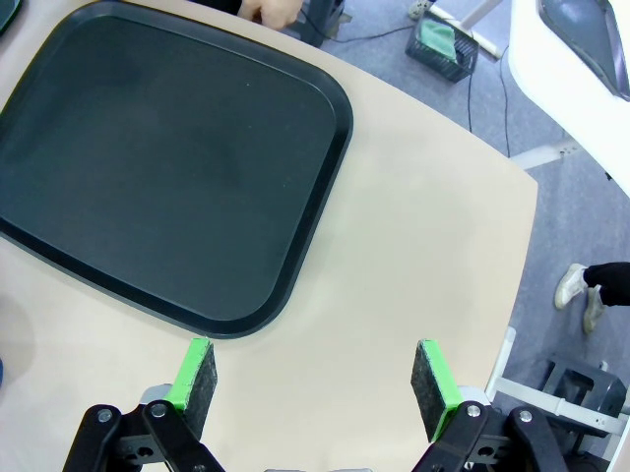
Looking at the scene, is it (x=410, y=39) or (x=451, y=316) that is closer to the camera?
(x=451, y=316)

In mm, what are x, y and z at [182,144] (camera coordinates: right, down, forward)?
(-120, -91, 295)

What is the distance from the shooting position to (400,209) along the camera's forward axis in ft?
1.13

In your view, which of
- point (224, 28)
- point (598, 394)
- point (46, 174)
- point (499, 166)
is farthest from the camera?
point (598, 394)

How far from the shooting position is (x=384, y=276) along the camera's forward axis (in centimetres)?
33.7

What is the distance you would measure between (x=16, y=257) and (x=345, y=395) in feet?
1.15

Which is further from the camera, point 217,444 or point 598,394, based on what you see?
point 598,394

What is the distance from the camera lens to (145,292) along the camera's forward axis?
280mm

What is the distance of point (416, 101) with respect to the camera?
0.36 m

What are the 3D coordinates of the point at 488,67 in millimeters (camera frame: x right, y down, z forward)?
(878, -906, 1499)

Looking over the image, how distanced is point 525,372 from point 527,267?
19.82 inches

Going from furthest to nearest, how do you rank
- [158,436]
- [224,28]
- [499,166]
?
[499,166] > [224,28] > [158,436]

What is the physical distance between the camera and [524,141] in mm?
1530

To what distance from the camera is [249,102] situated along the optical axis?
0.31m

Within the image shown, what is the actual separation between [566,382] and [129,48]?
6.384ft

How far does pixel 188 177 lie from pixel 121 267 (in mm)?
99

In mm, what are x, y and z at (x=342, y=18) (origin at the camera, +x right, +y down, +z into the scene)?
(113, -987, 1321)

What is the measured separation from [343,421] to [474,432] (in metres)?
0.27

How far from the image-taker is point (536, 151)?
0.72 meters

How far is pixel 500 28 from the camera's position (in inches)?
61.32

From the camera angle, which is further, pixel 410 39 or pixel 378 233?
pixel 410 39

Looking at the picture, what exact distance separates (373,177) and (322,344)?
0.17 metres

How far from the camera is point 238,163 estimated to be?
0.31 m
